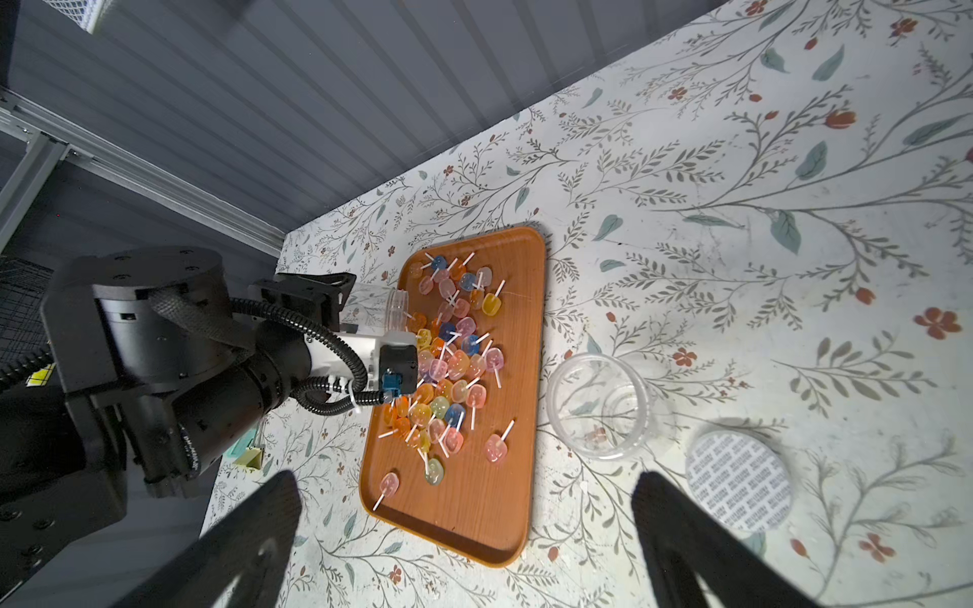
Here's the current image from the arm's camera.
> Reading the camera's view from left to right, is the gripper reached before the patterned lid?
Yes.
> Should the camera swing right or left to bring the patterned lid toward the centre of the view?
Right.
